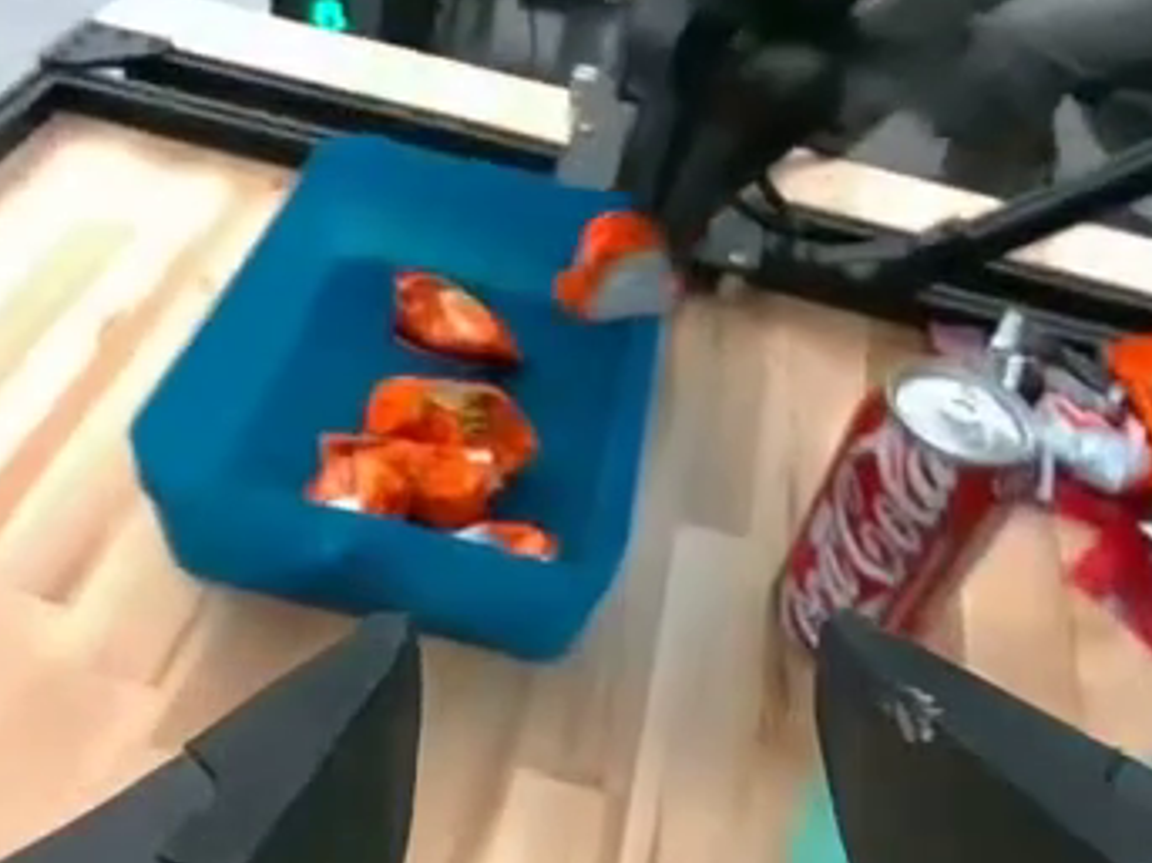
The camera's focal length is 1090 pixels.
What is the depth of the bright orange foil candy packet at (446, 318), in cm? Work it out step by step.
True span ≈ 6.0 cm
Edge pixels: (398, 302), (513, 340)
Apparent span = √((513 - 398)² + (340 - 302)²) = 121 px
Depth = focal length × true span / apparent span = 1090 × 6.0 / 121 = 54.0 cm
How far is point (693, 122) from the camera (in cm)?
36.1
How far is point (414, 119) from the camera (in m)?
0.685
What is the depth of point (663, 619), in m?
0.457
